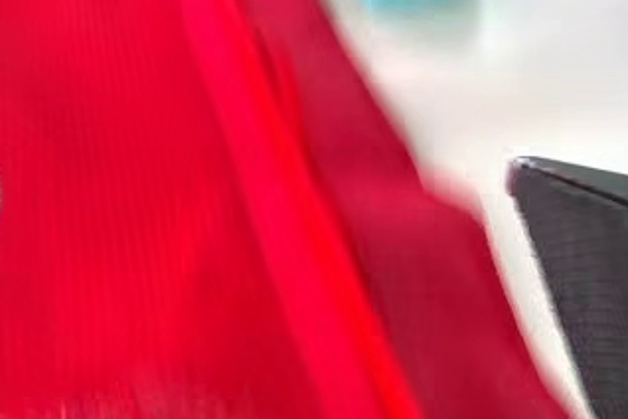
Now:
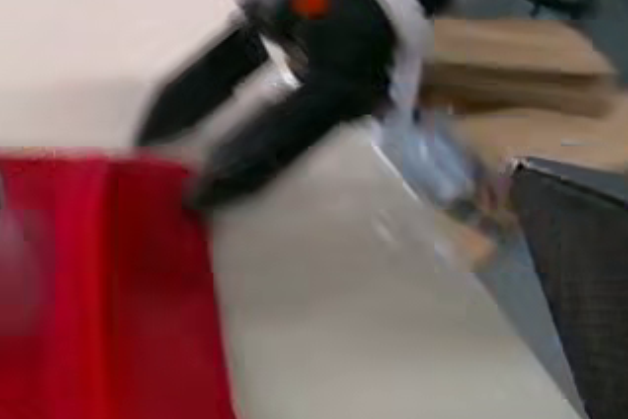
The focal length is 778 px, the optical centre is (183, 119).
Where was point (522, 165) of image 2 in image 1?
on the gripper
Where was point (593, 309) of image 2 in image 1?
on the gripper
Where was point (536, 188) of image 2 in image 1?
on the gripper
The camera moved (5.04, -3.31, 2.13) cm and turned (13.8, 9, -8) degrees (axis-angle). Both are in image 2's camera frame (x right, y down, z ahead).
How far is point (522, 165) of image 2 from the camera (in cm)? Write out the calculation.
In image 1: it moves with the camera, so can't triangulate
Depth ≈ 10.4 cm
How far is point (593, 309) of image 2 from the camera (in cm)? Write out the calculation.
In image 1: it moves with the camera, so can't triangulate
Depth ≈ 8.3 cm
